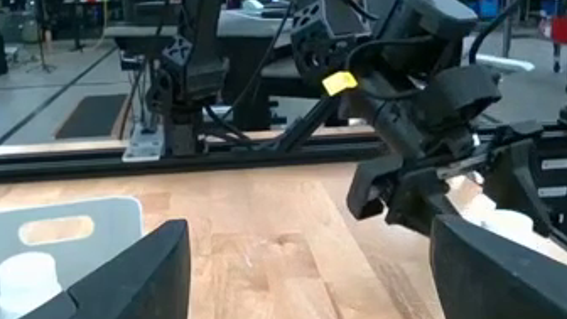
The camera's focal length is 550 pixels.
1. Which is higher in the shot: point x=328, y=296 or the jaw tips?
the jaw tips
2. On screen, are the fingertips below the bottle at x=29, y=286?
no
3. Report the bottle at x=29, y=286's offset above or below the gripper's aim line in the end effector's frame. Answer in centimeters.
14.9 cm down
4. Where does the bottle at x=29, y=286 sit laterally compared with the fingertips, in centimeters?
15.5 cm to the left
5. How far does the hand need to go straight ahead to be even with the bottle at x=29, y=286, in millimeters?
194 mm
